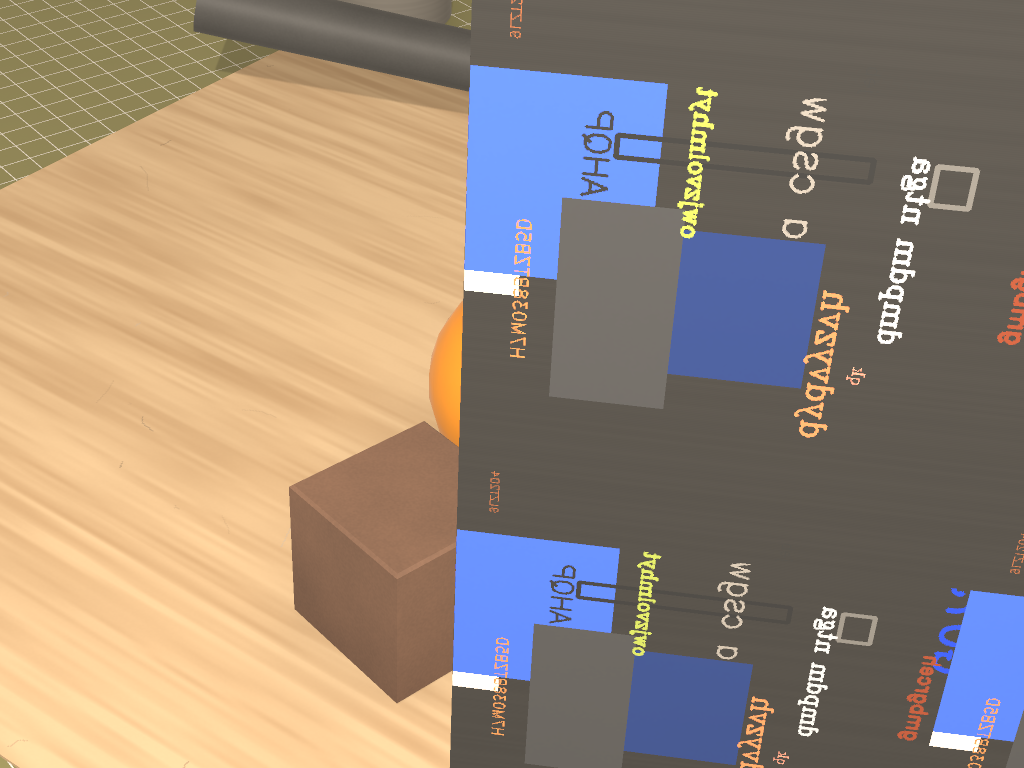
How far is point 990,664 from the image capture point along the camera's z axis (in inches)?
10.90

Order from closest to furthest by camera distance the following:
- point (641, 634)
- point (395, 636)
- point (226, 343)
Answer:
point (641, 634) < point (395, 636) < point (226, 343)

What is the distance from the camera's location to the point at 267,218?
61.9 cm

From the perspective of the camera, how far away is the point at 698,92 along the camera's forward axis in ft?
0.740

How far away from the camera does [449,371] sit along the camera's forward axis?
0.474m

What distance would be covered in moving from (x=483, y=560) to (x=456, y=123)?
42.6 centimetres

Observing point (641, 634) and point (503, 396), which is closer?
point (503, 396)

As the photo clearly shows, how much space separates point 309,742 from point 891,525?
0.664 ft

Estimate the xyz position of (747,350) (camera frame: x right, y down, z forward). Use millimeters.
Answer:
(34, -5, 248)

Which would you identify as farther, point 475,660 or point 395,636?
point 395,636

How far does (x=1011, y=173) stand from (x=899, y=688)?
0.096 m

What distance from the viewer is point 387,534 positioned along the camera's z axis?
0.418 meters

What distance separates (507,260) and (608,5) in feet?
0.135

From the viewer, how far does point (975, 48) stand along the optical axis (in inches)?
8.54

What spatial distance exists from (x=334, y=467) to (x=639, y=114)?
22.6 centimetres

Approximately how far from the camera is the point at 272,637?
0.450 metres

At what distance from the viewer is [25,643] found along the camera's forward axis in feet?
1.458

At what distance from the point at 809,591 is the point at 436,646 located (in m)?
0.175

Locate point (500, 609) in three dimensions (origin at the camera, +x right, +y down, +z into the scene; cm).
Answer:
(-0.2, 3.7, 28.4)

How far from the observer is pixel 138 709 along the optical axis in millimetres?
428

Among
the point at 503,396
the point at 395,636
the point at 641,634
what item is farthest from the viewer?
the point at 395,636

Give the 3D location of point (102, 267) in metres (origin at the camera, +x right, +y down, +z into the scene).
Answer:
(-0.140, -0.040, 0.589)
